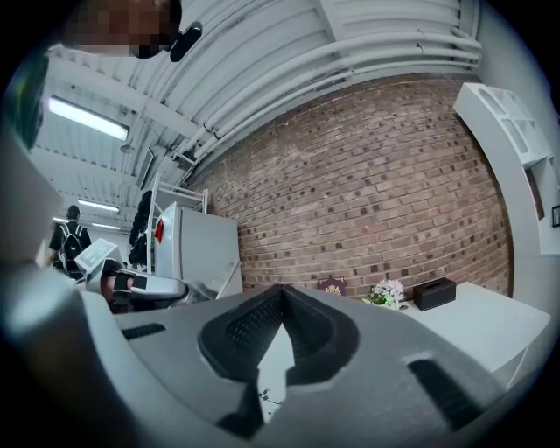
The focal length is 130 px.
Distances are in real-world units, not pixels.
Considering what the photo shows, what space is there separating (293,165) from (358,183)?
51.6 cm

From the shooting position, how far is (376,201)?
701 millimetres

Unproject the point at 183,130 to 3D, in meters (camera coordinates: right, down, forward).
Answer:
(-1.329, -1.192, 1.319)

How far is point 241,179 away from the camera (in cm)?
130.7

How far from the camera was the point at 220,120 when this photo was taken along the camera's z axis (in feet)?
4.092

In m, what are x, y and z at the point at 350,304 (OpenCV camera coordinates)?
(0.042, 0.053, 0.068)

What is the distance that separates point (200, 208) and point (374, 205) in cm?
178.2

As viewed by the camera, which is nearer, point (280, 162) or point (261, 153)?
point (280, 162)

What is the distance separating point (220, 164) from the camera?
5.222 ft

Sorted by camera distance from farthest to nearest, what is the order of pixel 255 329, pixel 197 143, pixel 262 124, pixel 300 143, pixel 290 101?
pixel 197 143
pixel 262 124
pixel 290 101
pixel 300 143
pixel 255 329

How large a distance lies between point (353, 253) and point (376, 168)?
0.564m

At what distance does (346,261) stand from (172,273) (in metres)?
1.024

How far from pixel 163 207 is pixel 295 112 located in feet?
6.481

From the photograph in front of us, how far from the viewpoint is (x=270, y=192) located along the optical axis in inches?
43.18

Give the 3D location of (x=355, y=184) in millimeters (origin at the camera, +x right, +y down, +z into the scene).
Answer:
(473, -230, 776)

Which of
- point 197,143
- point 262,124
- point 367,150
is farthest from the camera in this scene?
point 197,143

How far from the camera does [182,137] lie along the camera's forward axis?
153.1cm

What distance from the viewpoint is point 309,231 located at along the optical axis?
0.887 metres

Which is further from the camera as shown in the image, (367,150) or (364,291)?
(367,150)

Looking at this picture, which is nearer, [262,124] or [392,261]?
[392,261]

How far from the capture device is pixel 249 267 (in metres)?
1.093

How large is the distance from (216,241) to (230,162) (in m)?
1.041

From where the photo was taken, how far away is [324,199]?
0.868 meters
